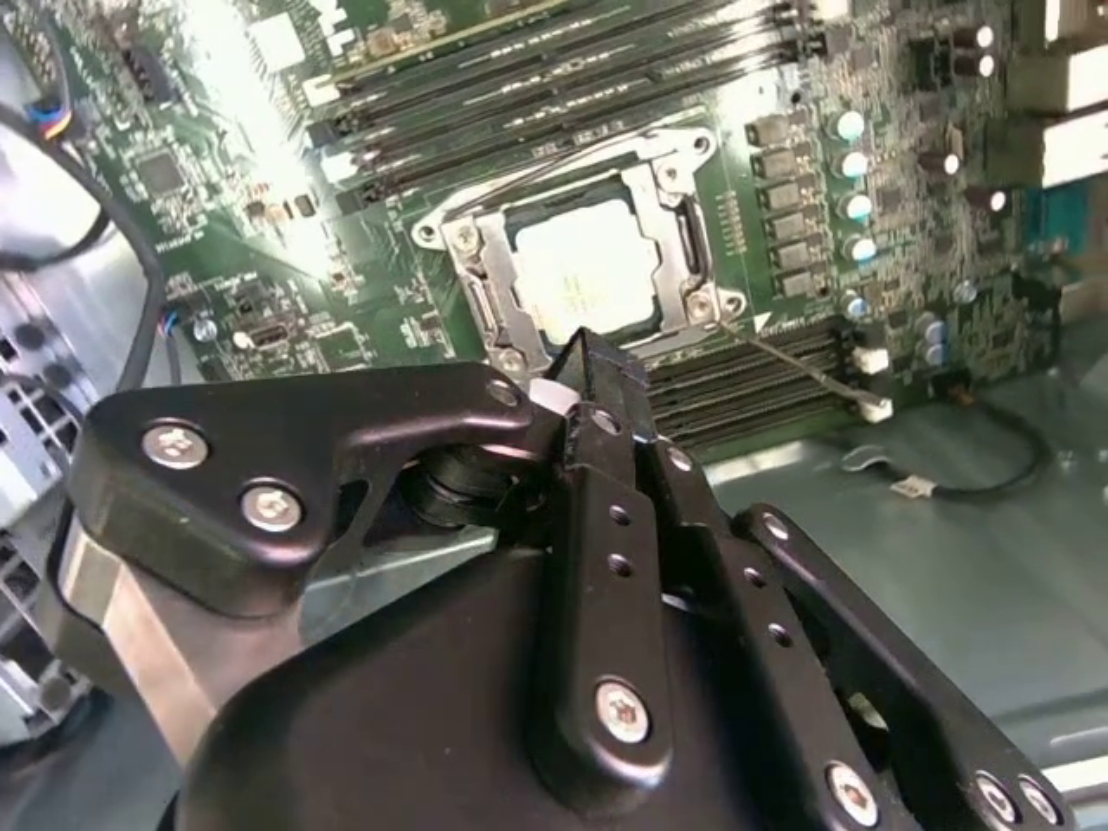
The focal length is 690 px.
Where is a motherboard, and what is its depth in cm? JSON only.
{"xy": [367, 182], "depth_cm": 21.3}
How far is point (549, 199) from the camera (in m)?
0.226
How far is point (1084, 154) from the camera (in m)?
0.200
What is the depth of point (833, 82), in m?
0.216
